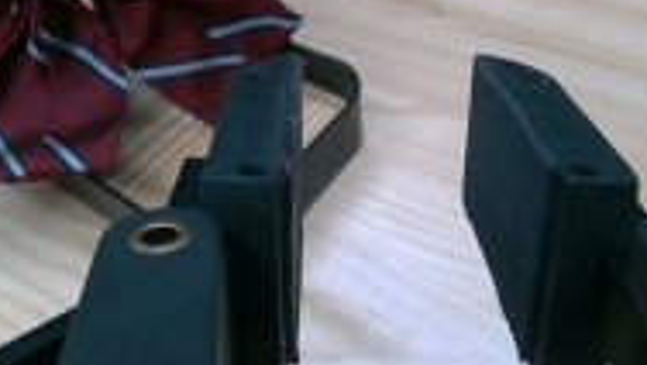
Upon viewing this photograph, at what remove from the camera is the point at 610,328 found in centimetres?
7.7

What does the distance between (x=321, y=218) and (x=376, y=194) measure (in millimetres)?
24

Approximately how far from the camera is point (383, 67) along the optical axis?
33.7 centimetres

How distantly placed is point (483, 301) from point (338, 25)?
15.8cm

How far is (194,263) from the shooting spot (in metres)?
0.07

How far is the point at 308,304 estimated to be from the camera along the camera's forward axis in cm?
26.9

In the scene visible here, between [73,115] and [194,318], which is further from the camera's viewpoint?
[73,115]

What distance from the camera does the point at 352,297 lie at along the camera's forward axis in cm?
26.9

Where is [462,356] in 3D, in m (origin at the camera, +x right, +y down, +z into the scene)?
(0.045, 0.056, 0.251)

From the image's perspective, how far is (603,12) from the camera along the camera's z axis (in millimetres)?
343

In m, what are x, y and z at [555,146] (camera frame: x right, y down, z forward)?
(0.025, -0.004, 0.080)

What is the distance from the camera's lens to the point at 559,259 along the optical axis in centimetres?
7.8

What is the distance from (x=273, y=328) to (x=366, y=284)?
19.2 cm

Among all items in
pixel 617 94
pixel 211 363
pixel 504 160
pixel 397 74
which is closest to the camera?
pixel 211 363

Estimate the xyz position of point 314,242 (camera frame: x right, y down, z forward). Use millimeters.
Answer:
(-3, 22, 284)

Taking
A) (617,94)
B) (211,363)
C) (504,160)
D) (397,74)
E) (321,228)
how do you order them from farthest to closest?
1. (397,74)
2. (617,94)
3. (321,228)
4. (504,160)
5. (211,363)

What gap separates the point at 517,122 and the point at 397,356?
0.18 m

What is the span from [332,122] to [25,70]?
0.12m

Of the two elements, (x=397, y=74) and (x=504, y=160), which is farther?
(x=397, y=74)

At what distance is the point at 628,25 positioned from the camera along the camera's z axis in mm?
336

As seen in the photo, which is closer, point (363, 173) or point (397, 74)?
point (363, 173)

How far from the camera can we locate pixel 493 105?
9.4 centimetres

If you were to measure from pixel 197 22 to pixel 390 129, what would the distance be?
91 mm
